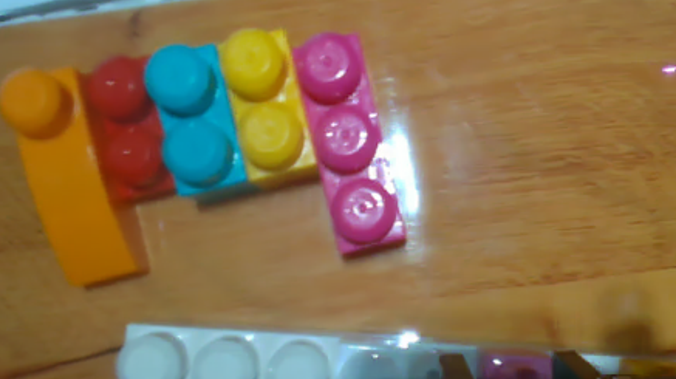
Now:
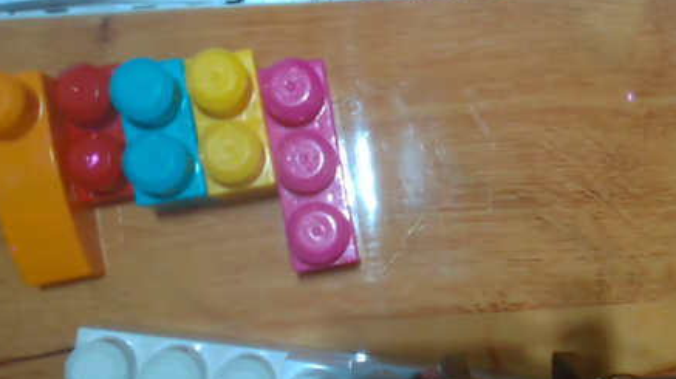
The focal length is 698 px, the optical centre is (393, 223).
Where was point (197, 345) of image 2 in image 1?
[247, 335]
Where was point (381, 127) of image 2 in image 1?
[419, 101]
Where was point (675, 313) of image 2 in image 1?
out of view
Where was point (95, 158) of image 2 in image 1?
[133, 152]
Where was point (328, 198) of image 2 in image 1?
[371, 175]
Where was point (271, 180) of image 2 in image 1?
[311, 161]
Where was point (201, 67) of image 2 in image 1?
[236, 49]
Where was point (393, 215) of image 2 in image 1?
[437, 191]
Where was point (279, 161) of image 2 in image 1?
[319, 140]
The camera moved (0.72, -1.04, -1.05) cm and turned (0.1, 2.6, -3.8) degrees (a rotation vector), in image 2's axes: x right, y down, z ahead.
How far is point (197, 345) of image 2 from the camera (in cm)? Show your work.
Same point in image 1: (247, 335)
Lens distortion: small
With the camera's turn undone = (247, 335) rotated by (-0.1, -2.6, 3.8) degrees = (206, 326)
Disparity in y = 326 − 345 = -19 px
Pixels from centre = 326 − 223 = 103 px
Depth = (focal length × move down − pixels from centre × move ahead) / disparity = (698 × (-1.04) − 103 × (-1.05)) / (-19) = (-725.92 − (-108.15)) / (-19) = -617.77 / (-19) = 32.5 cm
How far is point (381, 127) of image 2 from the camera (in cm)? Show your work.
Same point in image 1: (419, 101)
Lens distortion: small
With the camera's turn undone = (419, 101) rotated by (-0.1, -2.6, 3.8) degrees = (395, 103)
Disparity in y = 103 − 127 = -24 px
Pixels from centre = 103 − 223 = -120 px
Depth = (focal length × move down − pixels from centre × move ahead) / disparity = (698 × (-1.04) − (-120) × (-1.05)) / (-24) = (-725.92 − 126) / (-24) = -851.92 / (-24) = 35.5 cm
